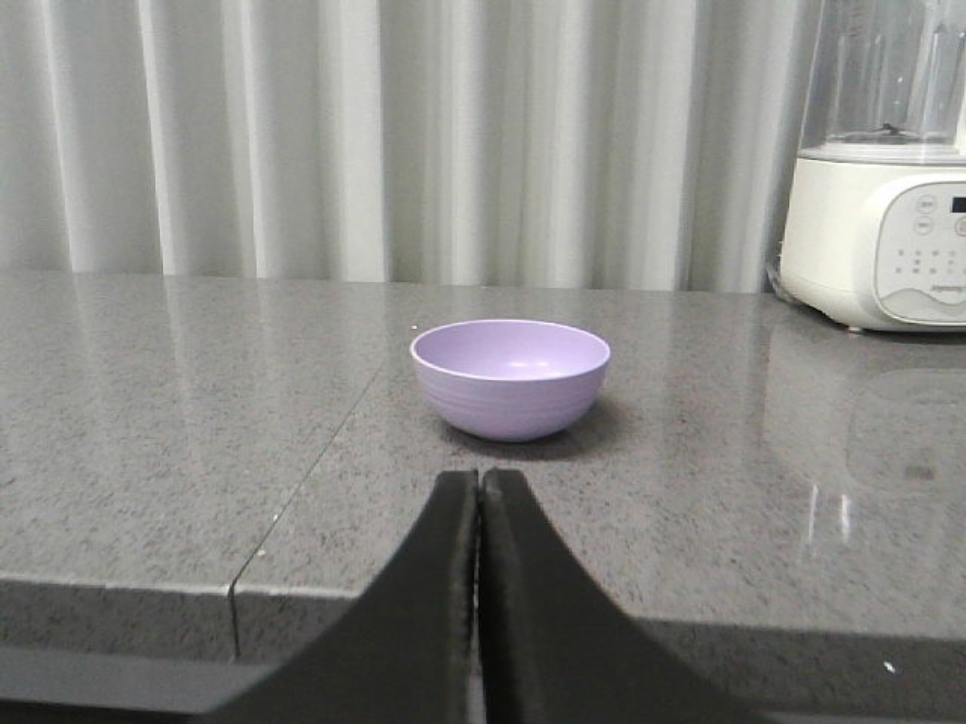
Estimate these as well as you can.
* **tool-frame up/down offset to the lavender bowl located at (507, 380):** Down by 108 mm.
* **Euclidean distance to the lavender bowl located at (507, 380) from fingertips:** 312 mm.
